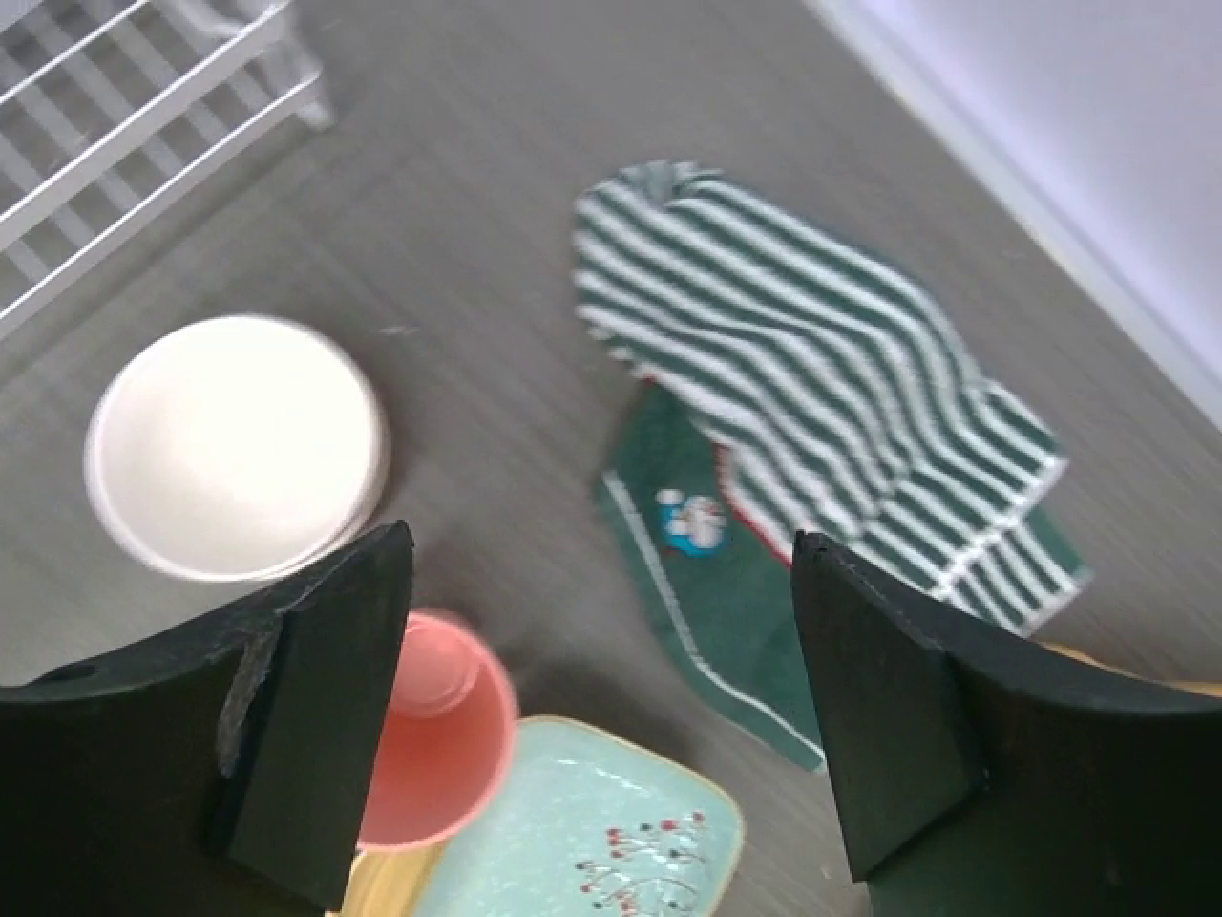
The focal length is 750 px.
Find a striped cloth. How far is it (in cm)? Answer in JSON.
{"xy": [850, 411], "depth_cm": 37.6}
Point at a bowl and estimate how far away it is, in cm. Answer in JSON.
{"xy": [235, 444], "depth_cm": 38.1}
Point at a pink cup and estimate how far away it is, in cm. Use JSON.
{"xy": [451, 715], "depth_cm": 32.6}
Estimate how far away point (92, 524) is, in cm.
37.8
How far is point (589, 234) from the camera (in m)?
0.407
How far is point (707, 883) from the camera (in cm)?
36.3
